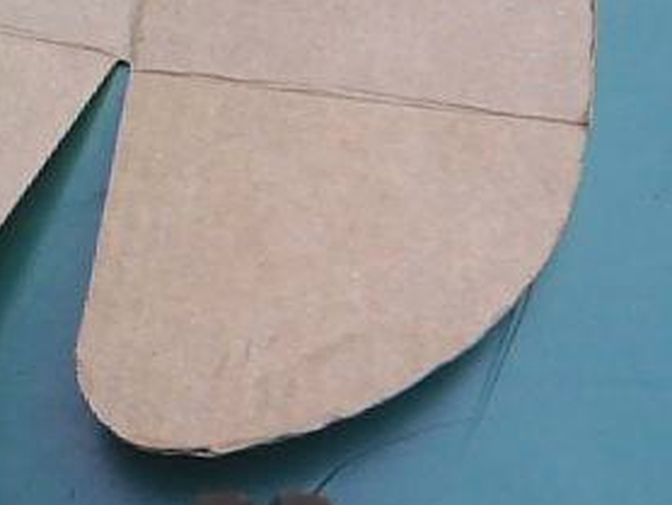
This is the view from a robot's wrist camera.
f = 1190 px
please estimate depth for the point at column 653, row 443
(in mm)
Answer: The depth is 225 mm.
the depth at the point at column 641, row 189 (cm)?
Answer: About 24.3 cm from the camera.
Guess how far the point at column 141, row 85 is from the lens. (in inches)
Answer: It's about 9.5 in away.
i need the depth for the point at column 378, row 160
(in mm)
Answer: The camera is 239 mm from the point at column 378, row 160.
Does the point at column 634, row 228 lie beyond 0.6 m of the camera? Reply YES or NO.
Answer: NO
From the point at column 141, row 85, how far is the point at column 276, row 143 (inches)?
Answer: Somewhere around 1.2 in.
